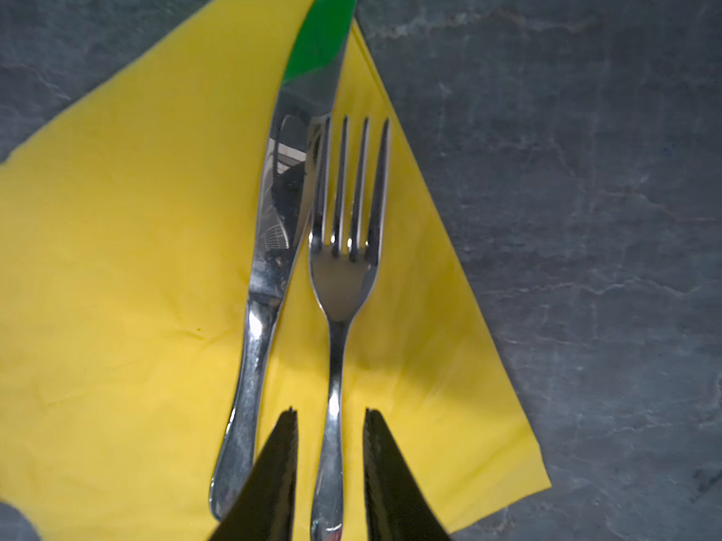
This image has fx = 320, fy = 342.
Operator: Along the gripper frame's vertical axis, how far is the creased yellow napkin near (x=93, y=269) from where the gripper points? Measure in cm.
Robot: Up by 3.4 centimeters.
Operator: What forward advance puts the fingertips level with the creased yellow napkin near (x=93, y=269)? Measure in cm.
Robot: 3.1 centimeters.
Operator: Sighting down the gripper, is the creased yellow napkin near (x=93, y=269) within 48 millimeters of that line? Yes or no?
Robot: No.
